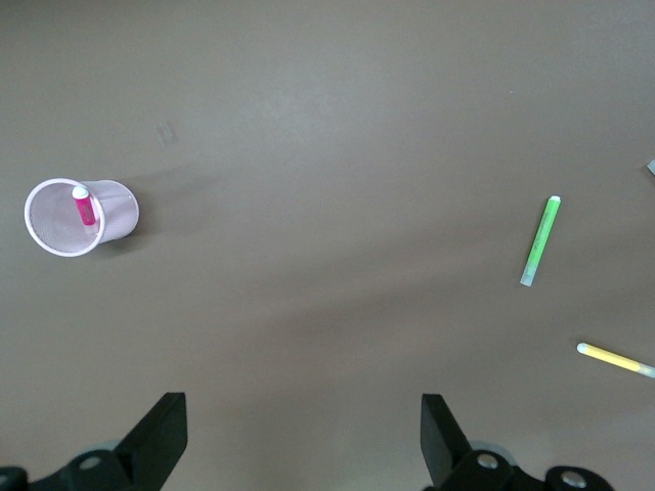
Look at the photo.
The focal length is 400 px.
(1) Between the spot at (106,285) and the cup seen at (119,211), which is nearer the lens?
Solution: cup seen at (119,211)
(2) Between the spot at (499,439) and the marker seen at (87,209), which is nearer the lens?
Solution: marker seen at (87,209)
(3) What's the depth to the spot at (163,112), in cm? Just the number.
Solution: 50
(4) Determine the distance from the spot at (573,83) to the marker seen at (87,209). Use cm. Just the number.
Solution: 61
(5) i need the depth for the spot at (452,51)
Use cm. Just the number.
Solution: 49
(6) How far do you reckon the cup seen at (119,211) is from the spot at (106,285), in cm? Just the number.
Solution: 14
